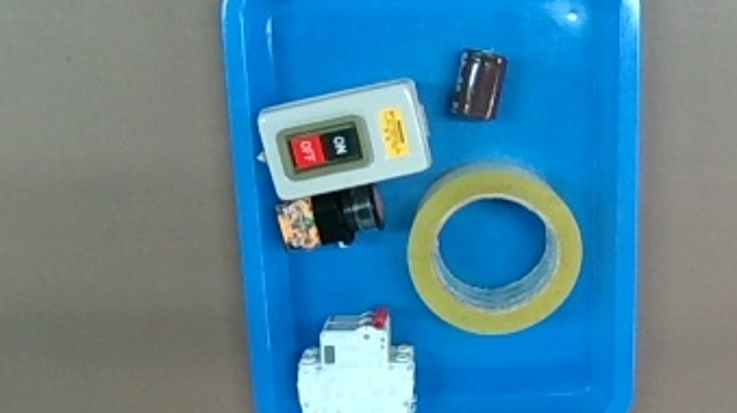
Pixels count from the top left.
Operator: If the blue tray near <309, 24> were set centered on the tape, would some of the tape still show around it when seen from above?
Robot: no
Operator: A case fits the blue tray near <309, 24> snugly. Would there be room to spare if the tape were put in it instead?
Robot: yes
